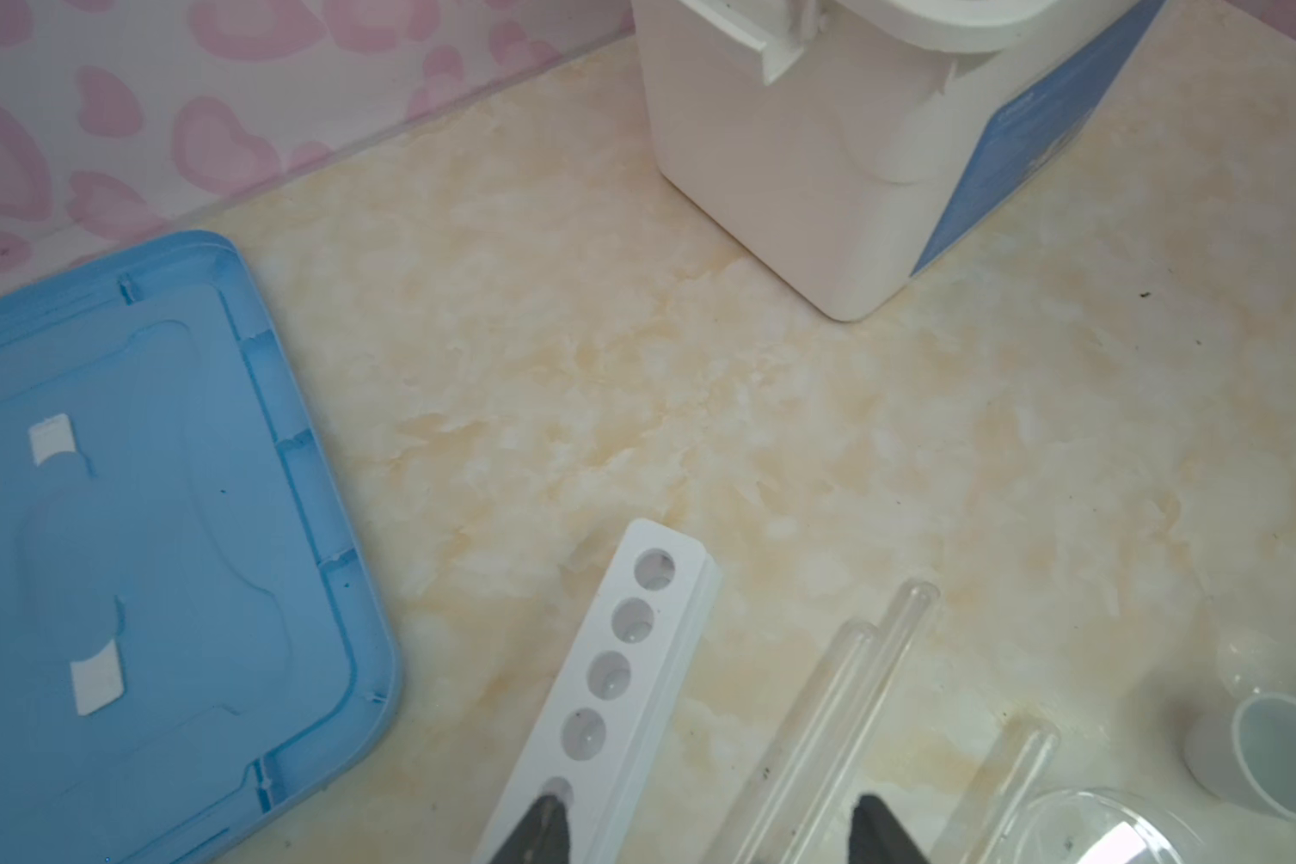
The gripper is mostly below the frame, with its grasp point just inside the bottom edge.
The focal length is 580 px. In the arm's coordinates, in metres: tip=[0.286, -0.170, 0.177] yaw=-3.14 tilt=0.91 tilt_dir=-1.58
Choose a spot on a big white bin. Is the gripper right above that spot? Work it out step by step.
Big white bin: pixel (825, 99)
Spot straight below the gripper: (690, 806)
Gap right in the picture ≈ 0.055 m
Gap up in the picture ≈ 0.252 m
Picture right, in the arm's axes = (cos(yaw), sin(yaw)) = (cos(-3.14), sin(-3.14)) = (-1.000, -0.002)
Picture up, in the arm's axes = (-sin(yaw), cos(yaw)) = (0.002, -1.000)
Move = gap right × picture right + gap up × picture up = 0.055 × (-1.000, -0.002) + 0.252 × (0.002, -1.000) = (-0.054, -0.252) m
New position = tip + move = (0.286, -0.170) + (-0.054, -0.252) = (0.232, -0.422) m
Distance to move = √((-0.054)² + (-0.252)²) = 0.258 m
Lined up (within 0.02 m)? 0.258 ≥ 0.02, so no
